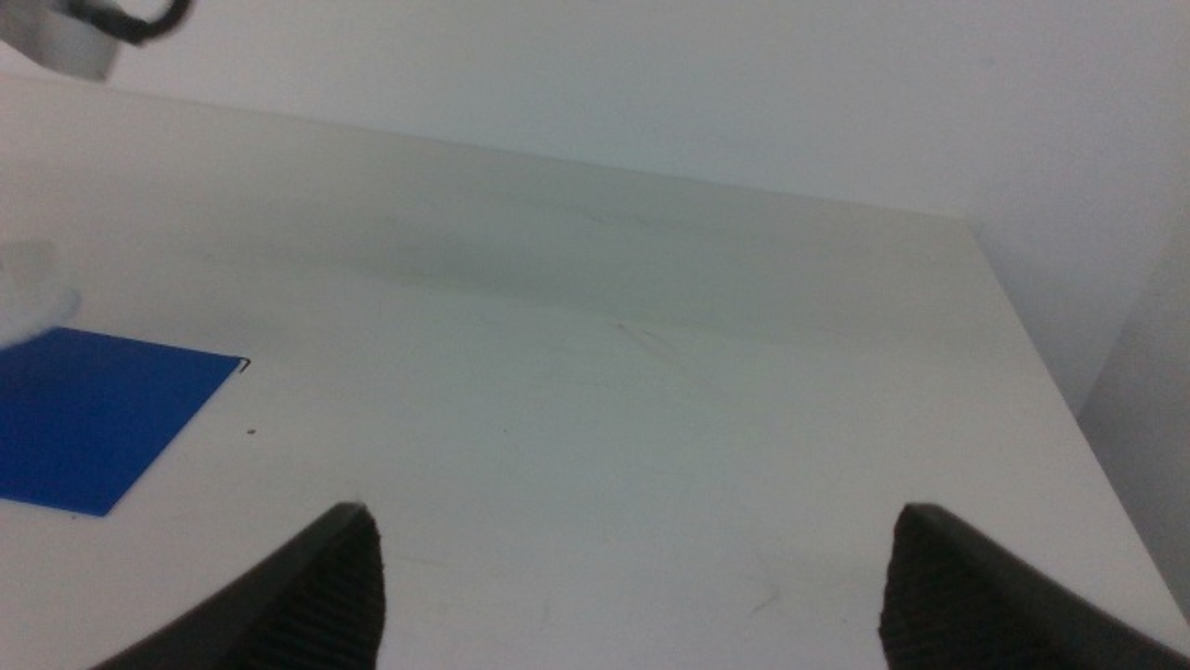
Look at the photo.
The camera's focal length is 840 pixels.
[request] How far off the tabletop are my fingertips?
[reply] approx. 14 cm
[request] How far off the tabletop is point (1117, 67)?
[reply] approx. 12 cm
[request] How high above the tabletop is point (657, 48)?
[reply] approx. 9 cm
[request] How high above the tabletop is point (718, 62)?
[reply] approx. 9 cm
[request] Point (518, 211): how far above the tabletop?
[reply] approx. 0 cm
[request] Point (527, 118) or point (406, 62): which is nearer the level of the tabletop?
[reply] point (527, 118)
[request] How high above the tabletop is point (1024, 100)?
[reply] approx. 9 cm
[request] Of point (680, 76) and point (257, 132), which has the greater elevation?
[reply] point (680, 76)
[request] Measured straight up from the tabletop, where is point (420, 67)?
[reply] approx. 6 cm
